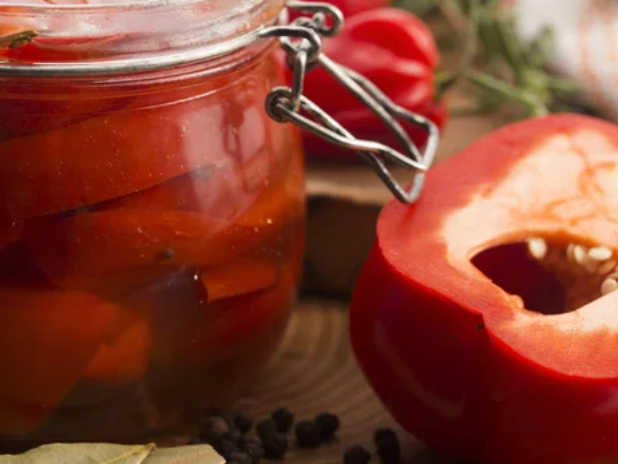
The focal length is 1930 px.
<question>Would a ruler show the blurred red pepper in background at (384, 66) as wider than 2 cm? Yes or no?</question>
<answer>yes</answer>
